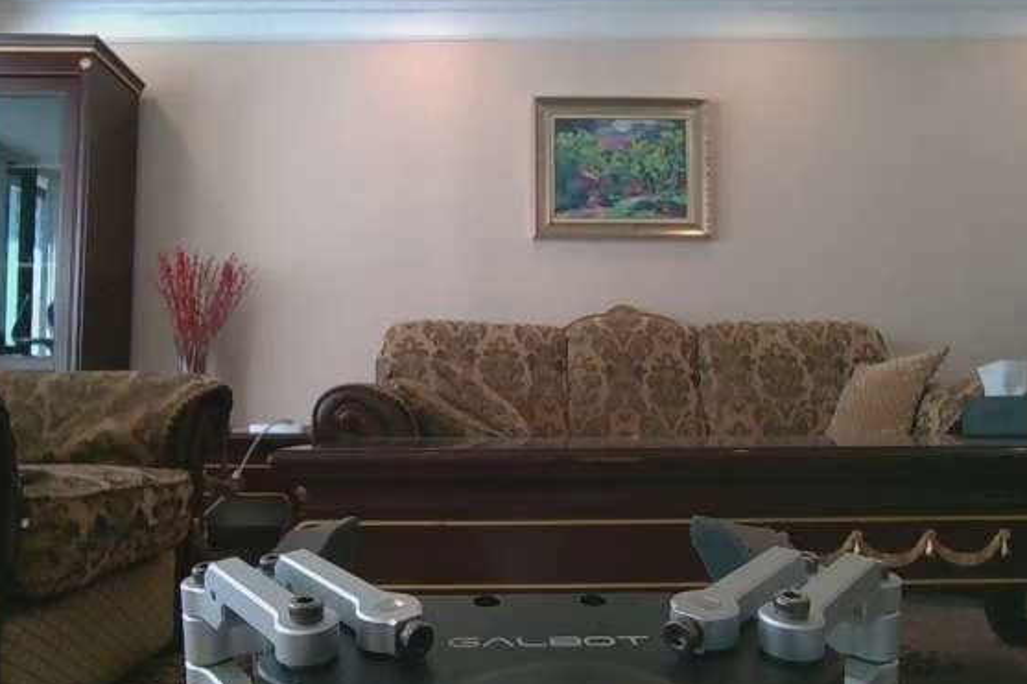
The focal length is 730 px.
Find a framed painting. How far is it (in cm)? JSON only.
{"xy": [620, 161], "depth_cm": 322.0}
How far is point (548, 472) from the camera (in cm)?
102.2
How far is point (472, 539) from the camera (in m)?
1.04
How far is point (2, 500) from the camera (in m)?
1.02
